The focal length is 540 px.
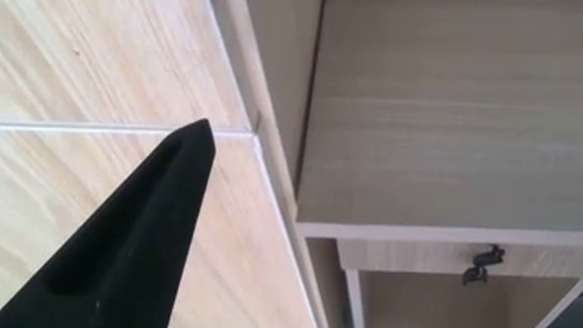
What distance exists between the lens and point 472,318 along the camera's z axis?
36.05 inches

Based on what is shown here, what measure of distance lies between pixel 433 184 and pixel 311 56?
0.169m

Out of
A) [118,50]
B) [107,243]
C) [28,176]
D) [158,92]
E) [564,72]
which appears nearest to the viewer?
[107,243]

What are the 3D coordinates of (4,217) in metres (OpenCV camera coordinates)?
(-0.248, 0.046, 0.509)

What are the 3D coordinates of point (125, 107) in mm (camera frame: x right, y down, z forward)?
(-100, -34, 345)

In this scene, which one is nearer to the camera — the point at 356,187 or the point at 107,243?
the point at 107,243

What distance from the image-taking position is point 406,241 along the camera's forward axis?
0.466m

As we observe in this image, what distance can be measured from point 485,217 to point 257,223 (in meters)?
0.188

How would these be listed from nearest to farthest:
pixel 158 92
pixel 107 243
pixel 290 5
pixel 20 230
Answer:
pixel 107 243
pixel 158 92
pixel 290 5
pixel 20 230

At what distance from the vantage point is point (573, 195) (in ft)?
1.357

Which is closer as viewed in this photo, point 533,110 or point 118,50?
point 118,50

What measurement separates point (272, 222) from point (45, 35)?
0.755 feet

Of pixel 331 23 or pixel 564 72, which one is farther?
pixel 331 23

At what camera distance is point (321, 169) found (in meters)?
0.456

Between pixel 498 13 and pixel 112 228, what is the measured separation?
1.709 feet

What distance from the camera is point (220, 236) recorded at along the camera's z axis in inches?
19.63

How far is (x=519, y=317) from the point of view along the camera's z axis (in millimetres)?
828

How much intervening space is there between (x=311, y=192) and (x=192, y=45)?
0.628 feet

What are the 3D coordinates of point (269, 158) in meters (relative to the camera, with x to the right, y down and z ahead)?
(-0.015, -0.004, 0.390)

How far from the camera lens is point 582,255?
1.530ft

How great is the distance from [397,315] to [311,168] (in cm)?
56.9

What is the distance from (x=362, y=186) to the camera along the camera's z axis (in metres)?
0.442

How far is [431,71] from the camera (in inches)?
19.63
